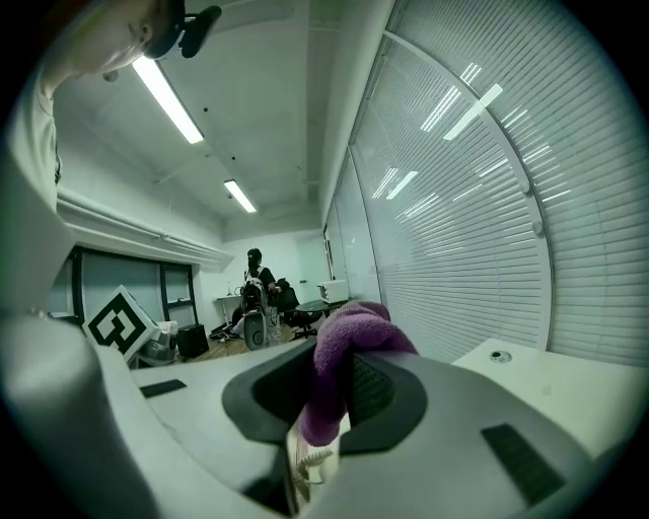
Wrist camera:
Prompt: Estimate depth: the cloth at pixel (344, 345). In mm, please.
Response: 81 millimeters

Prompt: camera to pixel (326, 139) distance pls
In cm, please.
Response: 218.6 centimeters

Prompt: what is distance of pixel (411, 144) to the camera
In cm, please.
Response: 60.6 centimeters

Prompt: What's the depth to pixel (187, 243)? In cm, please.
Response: 230.8 centimeters

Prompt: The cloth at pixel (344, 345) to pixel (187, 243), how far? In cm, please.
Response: 347.8 centimeters

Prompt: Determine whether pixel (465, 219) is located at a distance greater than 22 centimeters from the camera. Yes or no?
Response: Yes

